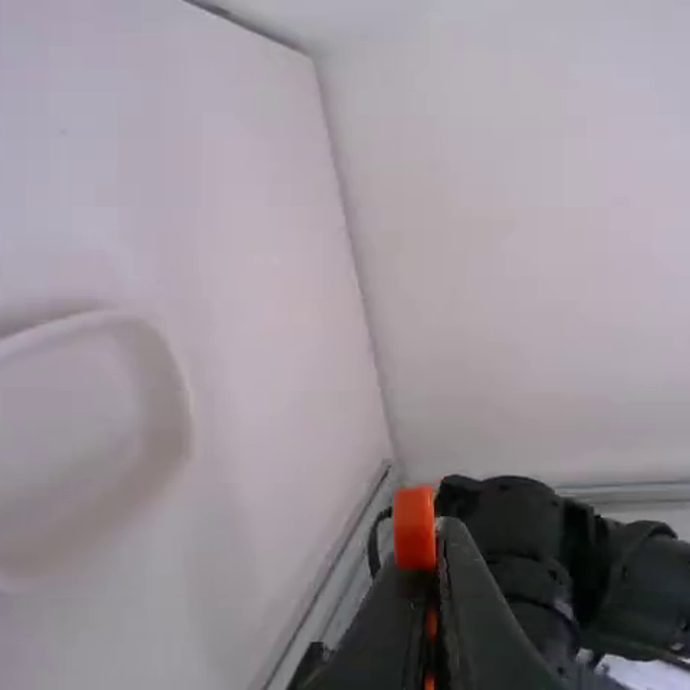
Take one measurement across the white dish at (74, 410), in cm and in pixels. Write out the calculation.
Actual size ≈ 15.2 cm
Edge pixels: (74, 316), (74, 554)
Apparent size = 554 - 316 = 238 px
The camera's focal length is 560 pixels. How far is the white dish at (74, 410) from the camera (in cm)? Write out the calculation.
Distance = focal length * actual size / apparent size = 560 * 15.2 / 238 = 35.8 cm
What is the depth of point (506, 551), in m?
0.258
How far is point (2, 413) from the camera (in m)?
0.343
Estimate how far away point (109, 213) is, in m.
0.445
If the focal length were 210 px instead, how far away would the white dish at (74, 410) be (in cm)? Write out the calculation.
Distance = focal length * actual size / apparent size = 210 * 15.2 / 238 = 13.4 cm
